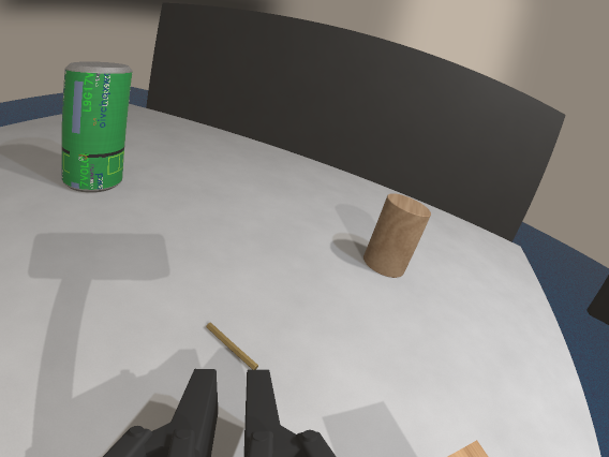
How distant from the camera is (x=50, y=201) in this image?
26.8 centimetres

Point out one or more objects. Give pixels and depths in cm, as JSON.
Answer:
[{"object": "cylinder", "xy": [396, 235], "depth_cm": 30.1}, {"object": "can", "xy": [94, 124], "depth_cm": 27.0}]

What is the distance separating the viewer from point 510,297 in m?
0.35

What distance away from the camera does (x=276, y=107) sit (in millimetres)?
657

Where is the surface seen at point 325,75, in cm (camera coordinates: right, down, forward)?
(4.3, -27.4, 60.7)

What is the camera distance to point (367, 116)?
2.008 ft

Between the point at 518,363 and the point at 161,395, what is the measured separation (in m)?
0.27

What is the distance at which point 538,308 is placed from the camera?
352mm

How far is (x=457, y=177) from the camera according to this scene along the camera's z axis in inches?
23.55

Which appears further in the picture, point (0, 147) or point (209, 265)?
point (0, 147)

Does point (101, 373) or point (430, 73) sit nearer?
point (101, 373)

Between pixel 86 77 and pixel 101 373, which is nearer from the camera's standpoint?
pixel 101 373

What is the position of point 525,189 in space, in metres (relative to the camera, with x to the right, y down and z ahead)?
(0.400, -0.070, 0.561)

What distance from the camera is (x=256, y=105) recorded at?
2.189 feet

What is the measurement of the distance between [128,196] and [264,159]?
249 millimetres

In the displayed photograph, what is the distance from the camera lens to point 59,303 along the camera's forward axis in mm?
177

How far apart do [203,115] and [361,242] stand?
1.657 feet

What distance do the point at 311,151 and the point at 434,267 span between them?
37.7 centimetres
